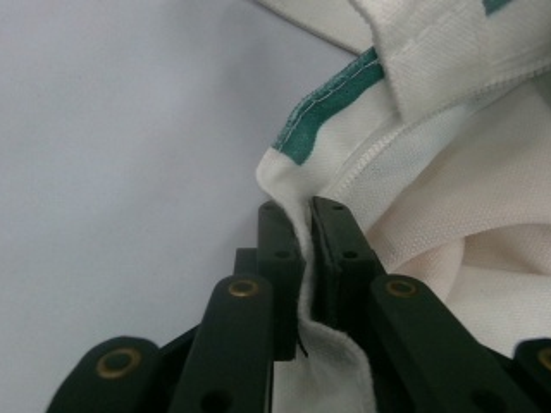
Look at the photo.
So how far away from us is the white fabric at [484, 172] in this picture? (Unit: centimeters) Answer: 10.9 cm
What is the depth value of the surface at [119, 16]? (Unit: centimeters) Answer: 13.6 cm
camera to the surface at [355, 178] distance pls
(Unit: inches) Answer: 4.0 in
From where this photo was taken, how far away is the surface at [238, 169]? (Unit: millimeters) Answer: 131 mm
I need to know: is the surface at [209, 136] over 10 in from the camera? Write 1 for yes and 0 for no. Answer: 0
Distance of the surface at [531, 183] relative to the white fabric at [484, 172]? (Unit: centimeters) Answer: 1.2 cm
